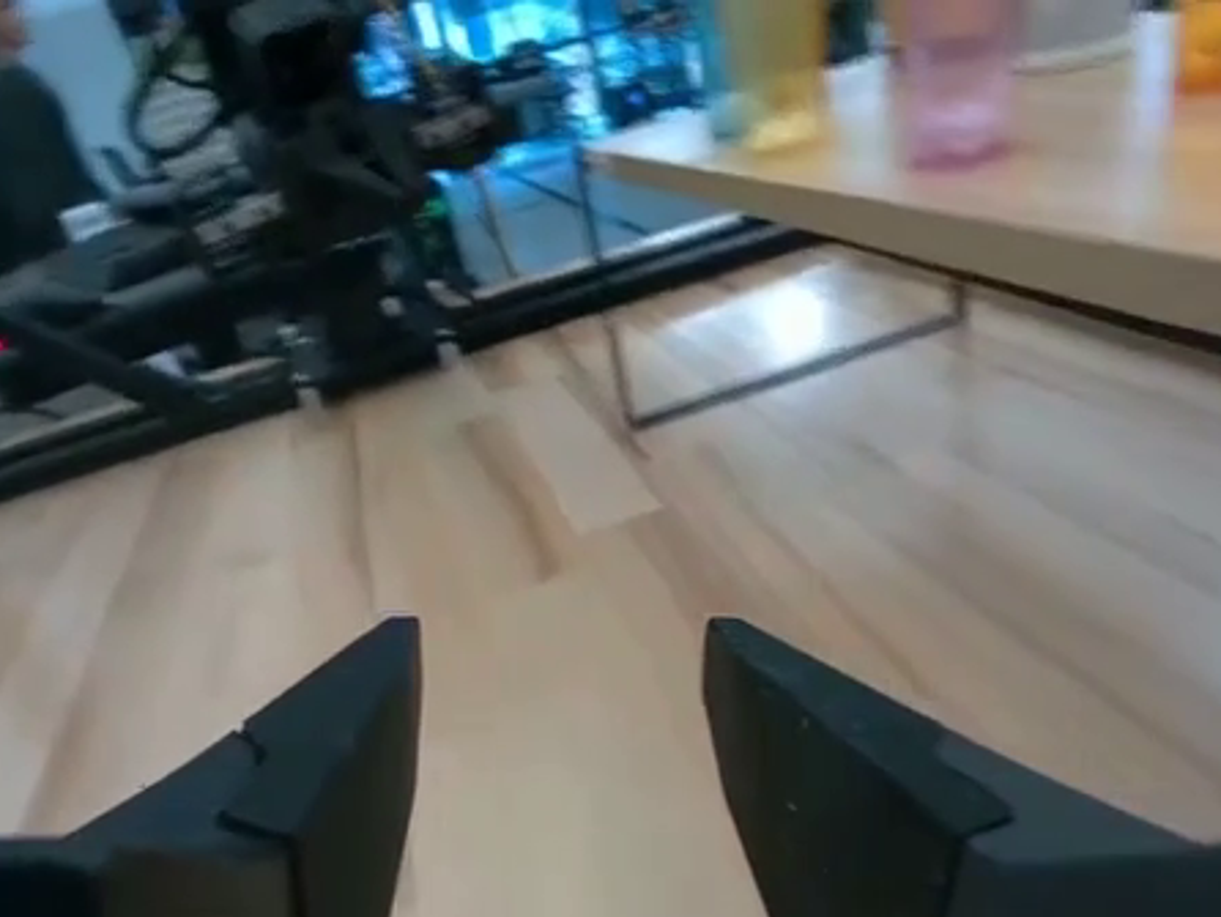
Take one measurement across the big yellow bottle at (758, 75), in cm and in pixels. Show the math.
True size ≈ 3.8 cm
Endpoints: (713, 75), (822, 75)
Size in pixels = 822 − 713 = 109 px
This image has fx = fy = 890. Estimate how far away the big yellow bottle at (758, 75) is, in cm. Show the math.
Depth = focal length × true size / size in pixels = 890 × 3.8 / 109 = 31.0 cm
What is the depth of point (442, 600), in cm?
37.9
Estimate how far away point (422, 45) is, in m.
0.476
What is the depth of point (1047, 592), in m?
0.289
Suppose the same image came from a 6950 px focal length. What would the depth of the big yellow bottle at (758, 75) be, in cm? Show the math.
Depth = focal length × true size / size in pixels = 6950 × 3.8 / 109 = 242.3 cm
